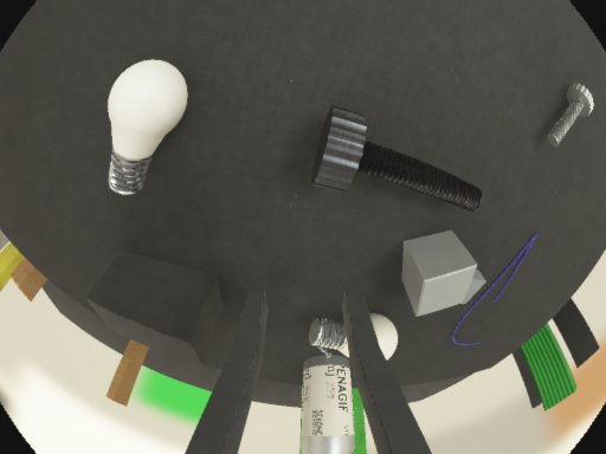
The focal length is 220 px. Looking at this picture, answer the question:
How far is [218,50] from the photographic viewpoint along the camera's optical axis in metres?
0.081

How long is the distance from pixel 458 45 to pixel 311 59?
8.8 centimetres

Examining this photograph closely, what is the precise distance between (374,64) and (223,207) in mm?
123

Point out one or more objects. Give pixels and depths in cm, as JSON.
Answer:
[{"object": "cube", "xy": [436, 272], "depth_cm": 11.3}, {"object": "bolt", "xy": [380, 163], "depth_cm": 9.0}, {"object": "bottle", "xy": [327, 407], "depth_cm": 19.0}, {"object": "bulb", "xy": [337, 338], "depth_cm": 15.9}]

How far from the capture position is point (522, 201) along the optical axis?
0.119 m

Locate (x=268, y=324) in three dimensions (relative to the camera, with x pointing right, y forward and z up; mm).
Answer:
(-36, 210, -102)

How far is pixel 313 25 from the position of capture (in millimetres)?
75

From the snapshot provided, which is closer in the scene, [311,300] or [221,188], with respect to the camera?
[221,188]

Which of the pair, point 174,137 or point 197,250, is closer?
point 174,137

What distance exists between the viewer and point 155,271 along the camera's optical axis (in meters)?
0.154

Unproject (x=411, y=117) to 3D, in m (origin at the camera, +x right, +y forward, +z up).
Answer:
(0.060, 0.099, 0.060)

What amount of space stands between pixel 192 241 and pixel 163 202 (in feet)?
0.122

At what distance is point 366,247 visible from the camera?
14.9 cm

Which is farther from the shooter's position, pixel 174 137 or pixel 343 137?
pixel 174 137

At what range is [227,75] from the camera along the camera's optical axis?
90 millimetres

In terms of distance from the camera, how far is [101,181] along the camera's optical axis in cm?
12.2

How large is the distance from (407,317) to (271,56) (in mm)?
252

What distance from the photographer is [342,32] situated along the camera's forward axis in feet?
0.251
